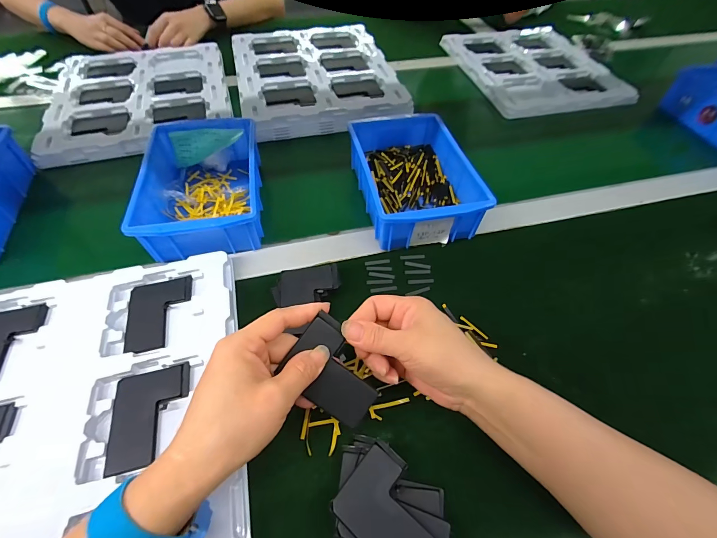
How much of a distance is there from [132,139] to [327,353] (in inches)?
19.05

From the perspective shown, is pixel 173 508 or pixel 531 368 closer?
pixel 173 508

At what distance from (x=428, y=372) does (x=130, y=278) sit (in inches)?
12.79

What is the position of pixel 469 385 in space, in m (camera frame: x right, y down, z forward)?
(0.077, 0.081, 0.232)

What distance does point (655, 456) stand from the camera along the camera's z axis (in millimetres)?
231

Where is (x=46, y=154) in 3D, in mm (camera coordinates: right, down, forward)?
(-454, -167, 485)

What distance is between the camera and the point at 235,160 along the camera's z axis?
487mm

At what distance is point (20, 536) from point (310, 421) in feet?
0.677

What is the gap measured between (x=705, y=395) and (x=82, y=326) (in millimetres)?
605

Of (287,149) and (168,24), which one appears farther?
(168,24)

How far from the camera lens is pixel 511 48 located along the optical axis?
774mm

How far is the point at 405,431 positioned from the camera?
0.288 meters

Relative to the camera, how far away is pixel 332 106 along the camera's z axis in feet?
1.830

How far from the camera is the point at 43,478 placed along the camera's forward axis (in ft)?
0.814

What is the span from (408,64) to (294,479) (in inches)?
30.84

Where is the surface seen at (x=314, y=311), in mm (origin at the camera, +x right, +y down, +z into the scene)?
(-34, 32, 257)

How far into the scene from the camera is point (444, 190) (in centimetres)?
46.2

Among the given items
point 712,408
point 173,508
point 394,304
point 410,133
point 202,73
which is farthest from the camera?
point 202,73

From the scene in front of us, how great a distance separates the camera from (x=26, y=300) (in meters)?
0.339

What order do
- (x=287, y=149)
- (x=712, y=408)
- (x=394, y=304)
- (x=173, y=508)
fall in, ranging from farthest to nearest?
(x=287, y=149), (x=712, y=408), (x=394, y=304), (x=173, y=508)

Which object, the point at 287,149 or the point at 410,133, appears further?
the point at 287,149

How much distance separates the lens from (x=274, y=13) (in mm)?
867

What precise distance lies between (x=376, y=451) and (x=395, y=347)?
0.087m
